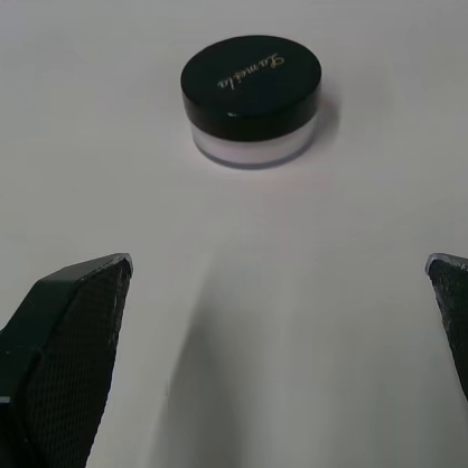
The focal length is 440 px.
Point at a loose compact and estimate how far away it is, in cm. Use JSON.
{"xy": [252, 99], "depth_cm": 16.0}
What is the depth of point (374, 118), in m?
0.182
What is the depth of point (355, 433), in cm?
10.5
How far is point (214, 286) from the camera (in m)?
0.137
